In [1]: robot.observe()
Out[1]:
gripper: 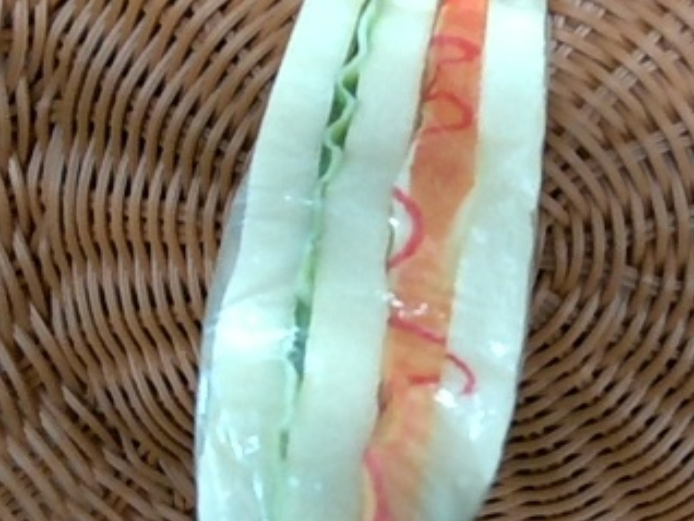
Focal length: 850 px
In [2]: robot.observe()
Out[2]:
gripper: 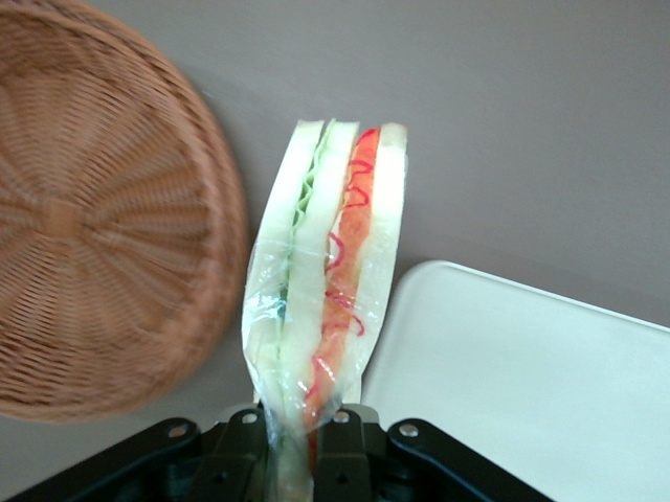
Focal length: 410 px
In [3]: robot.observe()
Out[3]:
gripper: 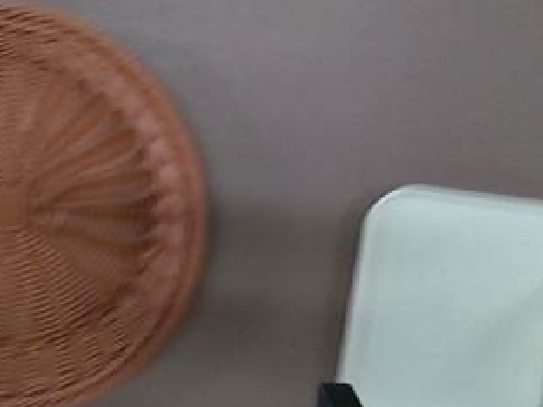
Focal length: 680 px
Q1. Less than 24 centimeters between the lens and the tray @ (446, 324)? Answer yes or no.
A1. No

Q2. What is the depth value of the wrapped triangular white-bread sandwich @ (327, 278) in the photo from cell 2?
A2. 13.6 centimeters or so.

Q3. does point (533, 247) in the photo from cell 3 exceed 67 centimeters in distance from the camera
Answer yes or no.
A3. No

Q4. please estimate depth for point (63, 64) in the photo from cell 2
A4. Depth: 28.7 centimeters.

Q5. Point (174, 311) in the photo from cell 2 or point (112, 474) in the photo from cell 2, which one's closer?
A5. The closer one is point (112, 474) in the photo from cell 2.

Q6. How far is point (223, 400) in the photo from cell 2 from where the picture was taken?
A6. Somewhere near 35.0 centimeters.

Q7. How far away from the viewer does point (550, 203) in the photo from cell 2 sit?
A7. Roughly 31.8 centimeters.

